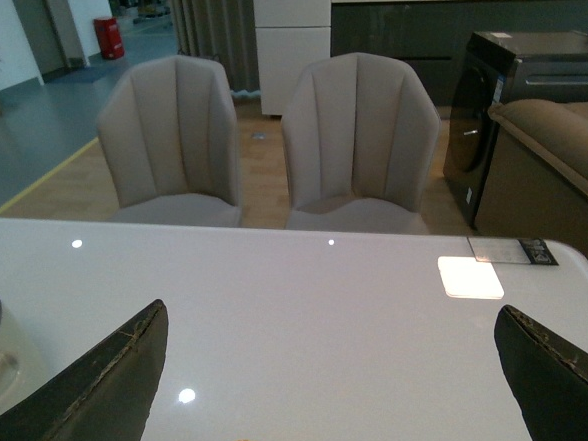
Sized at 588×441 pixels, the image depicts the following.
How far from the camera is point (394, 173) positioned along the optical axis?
118.0 centimetres

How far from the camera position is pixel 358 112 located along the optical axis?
1130 millimetres

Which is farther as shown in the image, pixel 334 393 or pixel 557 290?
pixel 557 290

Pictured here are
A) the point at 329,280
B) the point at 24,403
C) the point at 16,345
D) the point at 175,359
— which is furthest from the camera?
the point at 329,280

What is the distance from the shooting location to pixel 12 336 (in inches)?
15.48

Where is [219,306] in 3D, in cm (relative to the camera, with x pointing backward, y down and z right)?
(-60.6, 13.1, -11.3)

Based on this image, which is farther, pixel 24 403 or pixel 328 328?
pixel 328 328

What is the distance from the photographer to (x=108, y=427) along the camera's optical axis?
7.4 cm

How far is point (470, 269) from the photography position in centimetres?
66.4

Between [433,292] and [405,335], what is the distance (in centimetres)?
10.6

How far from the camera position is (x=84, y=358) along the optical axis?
0.251ft

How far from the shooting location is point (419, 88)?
107.5 centimetres

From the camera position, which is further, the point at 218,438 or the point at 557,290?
the point at 557,290

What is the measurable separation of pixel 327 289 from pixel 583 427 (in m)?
0.567

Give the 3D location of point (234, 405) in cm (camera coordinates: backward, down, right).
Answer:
(-46.1, 21.7, -7.0)

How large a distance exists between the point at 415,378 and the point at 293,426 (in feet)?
0.537

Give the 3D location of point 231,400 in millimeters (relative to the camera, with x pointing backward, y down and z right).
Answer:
(-466, 213, -74)

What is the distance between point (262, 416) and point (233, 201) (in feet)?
3.025

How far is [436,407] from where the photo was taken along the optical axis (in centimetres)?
45.5

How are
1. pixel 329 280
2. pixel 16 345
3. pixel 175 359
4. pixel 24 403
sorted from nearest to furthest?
pixel 24 403, pixel 16 345, pixel 175 359, pixel 329 280

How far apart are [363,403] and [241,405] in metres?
0.143

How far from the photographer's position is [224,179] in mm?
1270

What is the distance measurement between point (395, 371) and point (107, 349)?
481 millimetres
